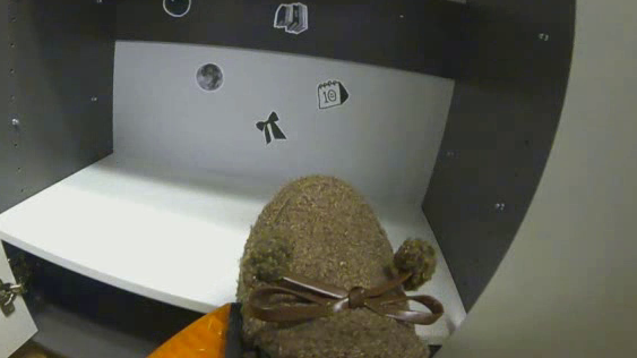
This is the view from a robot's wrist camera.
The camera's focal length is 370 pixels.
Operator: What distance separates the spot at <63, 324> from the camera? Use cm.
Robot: 36.8 cm
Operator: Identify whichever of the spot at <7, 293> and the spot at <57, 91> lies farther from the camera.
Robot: the spot at <57, 91>
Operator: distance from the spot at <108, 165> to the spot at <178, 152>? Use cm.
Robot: 11.3 cm
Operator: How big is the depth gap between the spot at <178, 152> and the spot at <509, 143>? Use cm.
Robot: 22.1 cm
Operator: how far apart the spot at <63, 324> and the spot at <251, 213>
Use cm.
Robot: 32.7 cm
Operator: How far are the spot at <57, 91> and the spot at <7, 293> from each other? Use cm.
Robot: 29.8 cm
